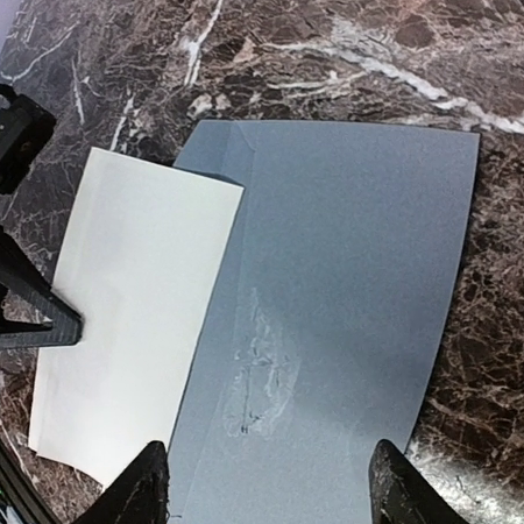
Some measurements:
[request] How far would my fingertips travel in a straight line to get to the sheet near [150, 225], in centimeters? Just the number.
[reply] 13.0
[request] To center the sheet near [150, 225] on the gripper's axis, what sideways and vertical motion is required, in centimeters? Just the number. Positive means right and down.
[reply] -5.8, -2.0
